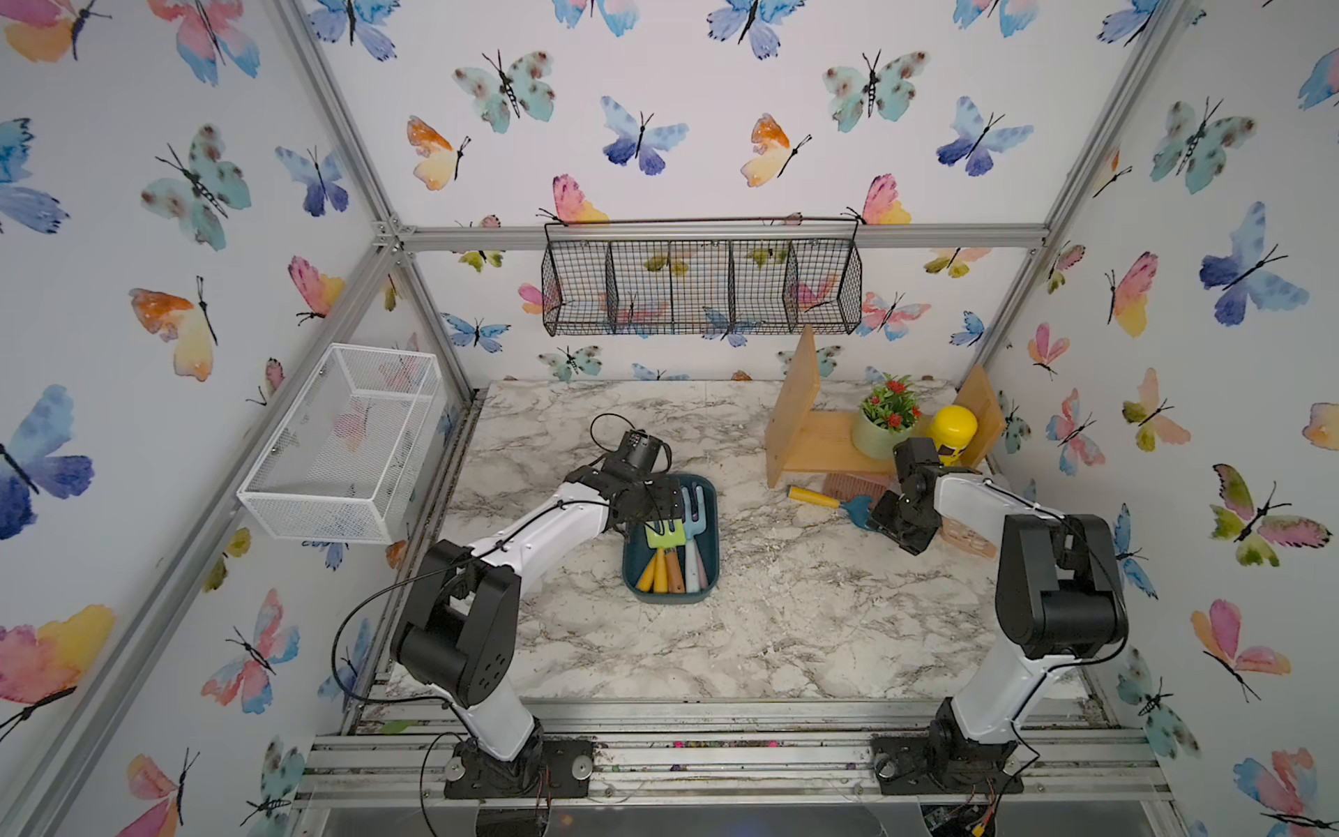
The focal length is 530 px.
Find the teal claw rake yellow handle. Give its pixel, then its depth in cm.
(660, 560), 92.1 cm
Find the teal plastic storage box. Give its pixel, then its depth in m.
(637, 552), 0.958 m
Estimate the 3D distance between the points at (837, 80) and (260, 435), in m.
0.93
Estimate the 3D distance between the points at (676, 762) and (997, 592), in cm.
50.9
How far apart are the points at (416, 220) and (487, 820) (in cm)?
97.9
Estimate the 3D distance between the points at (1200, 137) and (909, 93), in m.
0.38
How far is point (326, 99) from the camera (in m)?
0.77
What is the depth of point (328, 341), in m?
0.75
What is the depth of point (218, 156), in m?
0.65
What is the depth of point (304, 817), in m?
0.72
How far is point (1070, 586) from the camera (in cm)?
51.1
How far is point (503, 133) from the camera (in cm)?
84.1
